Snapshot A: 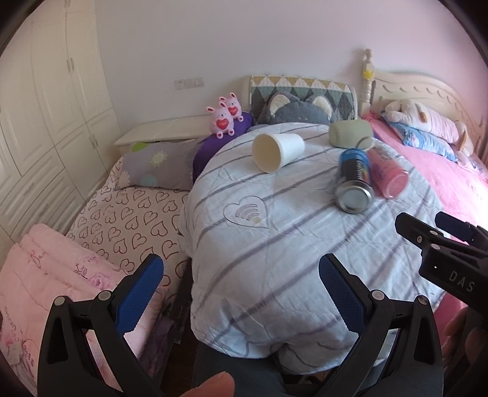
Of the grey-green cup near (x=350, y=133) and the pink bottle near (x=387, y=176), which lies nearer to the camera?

The pink bottle.

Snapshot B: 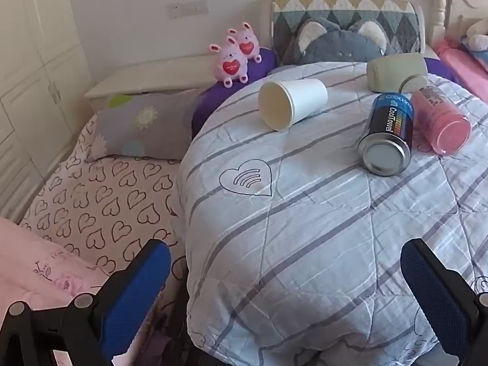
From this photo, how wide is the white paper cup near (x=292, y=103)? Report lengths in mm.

63 mm.

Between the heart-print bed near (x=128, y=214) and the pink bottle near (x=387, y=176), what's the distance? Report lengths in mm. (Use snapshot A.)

1105 mm.

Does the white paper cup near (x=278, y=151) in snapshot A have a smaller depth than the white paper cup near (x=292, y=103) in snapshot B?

Yes.

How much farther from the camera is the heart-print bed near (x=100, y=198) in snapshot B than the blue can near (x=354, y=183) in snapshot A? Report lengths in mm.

695 mm.

